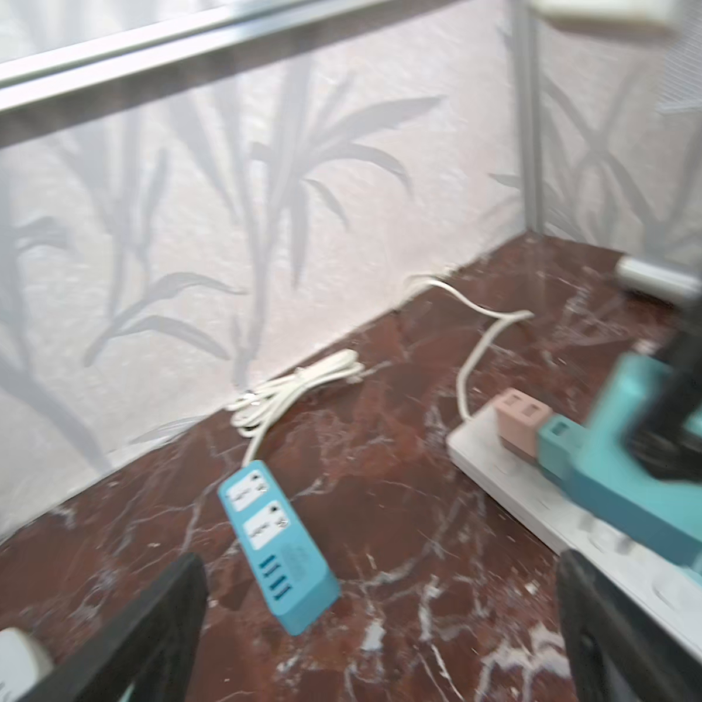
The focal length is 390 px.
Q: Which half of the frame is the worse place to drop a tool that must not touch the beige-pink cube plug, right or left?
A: Right.
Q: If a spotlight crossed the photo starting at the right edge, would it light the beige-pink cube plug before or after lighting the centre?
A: Before.
